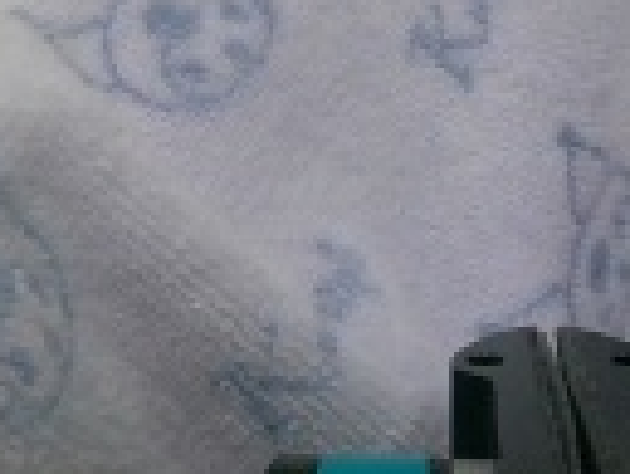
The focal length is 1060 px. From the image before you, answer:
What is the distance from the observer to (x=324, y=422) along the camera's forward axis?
11.1cm

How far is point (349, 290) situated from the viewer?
0.391 feet

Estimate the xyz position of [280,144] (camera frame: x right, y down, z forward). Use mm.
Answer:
(-4, -11, 131)

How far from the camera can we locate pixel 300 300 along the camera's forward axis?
0.116 metres

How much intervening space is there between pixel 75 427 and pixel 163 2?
57mm

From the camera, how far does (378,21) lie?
142 millimetres

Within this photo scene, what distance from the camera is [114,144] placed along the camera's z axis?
123 millimetres

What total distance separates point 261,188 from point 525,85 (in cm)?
3.7

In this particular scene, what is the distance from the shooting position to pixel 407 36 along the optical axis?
141mm

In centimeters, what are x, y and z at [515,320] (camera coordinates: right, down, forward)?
(2.3, 1.0, 12.0)

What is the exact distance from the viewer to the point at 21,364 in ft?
0.342

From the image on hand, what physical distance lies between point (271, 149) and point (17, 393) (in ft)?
0.144

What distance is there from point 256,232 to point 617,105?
0.160ft

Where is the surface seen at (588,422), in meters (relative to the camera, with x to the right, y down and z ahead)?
(0.023, 0.015, 0.086)

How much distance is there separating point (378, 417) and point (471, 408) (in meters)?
0.019

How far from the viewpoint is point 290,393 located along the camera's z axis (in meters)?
0.112

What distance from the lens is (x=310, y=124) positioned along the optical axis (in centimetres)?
13.3
